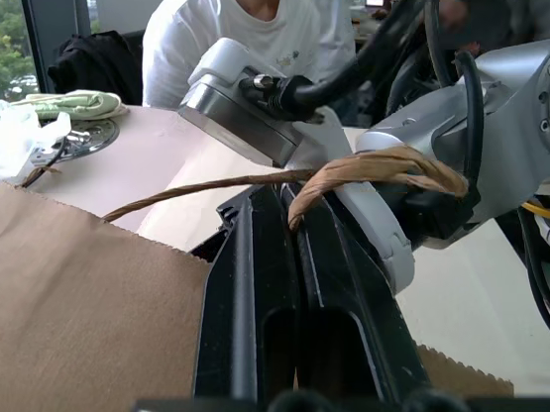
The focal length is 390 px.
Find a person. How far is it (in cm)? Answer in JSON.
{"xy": [239, 18], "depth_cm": 80.7}
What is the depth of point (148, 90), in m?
0.82
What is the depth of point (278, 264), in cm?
6.4
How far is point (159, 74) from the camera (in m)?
0.81
